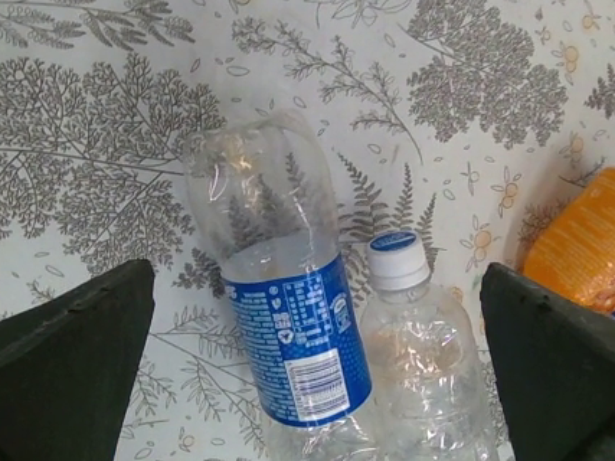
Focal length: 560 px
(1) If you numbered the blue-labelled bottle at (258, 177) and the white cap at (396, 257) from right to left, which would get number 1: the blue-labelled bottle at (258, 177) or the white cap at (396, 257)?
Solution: the white cap
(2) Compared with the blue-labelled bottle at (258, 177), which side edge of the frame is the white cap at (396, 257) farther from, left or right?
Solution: left
